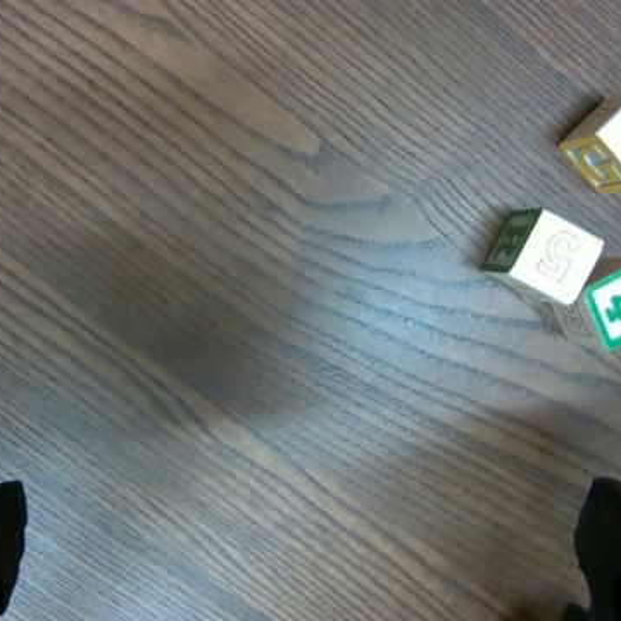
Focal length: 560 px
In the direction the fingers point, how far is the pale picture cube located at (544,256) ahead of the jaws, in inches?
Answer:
5.6 inches
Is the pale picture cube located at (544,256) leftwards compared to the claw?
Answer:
No
